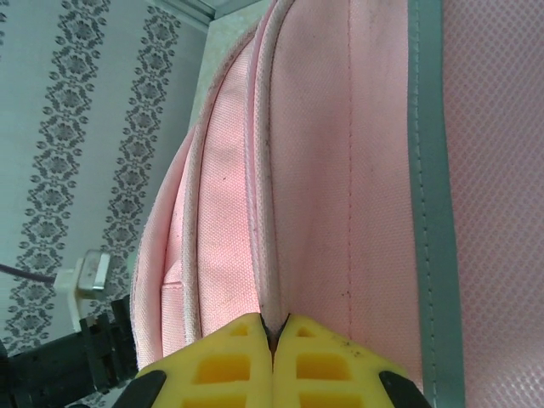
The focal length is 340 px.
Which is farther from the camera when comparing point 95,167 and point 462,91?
point 95,167

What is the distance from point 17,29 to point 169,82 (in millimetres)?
253

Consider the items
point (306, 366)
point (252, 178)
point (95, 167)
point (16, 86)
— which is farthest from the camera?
point (95, 167)

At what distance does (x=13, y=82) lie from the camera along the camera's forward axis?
1.744 ft

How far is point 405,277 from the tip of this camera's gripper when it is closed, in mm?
43

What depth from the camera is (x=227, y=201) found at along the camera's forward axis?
0.406 feet

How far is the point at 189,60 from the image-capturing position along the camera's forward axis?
2.317ft

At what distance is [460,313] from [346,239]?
0.126ft

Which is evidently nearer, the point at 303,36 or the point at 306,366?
the point at 306,366

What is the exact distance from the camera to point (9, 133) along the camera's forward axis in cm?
54.1

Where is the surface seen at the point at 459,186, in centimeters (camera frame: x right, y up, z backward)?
(5.7, 0.6, -10.2)

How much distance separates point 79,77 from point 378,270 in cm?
66.1

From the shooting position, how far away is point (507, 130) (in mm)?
100

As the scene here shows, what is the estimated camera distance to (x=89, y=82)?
0.599 m

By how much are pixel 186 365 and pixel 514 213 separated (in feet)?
0.320

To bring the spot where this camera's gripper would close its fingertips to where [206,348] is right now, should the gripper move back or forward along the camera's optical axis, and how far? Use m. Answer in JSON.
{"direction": "back", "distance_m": 0.021}

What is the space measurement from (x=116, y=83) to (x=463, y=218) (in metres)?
0.677

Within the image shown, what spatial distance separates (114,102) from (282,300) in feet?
2.161

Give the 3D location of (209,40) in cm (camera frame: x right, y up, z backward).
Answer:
(-12.3, 32.8, -65.1)

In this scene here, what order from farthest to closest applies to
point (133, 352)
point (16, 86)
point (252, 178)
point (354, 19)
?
point (16, 86) → point (133, 352) → point (354, 19) → point (252, 178)

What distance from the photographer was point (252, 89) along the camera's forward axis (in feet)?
0.346

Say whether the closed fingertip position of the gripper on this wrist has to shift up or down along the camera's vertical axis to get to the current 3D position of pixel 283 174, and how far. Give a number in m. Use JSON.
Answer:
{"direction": "up", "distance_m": 0.045}

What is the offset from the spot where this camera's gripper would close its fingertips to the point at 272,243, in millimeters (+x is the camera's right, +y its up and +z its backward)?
(-1, 25, -1)

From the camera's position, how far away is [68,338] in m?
0.283

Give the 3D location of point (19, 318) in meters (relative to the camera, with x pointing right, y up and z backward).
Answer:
(-0.459, -0.201, -0.602)

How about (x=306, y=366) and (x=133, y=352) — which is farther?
(x=133, y=352)

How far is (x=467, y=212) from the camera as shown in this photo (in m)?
0.101
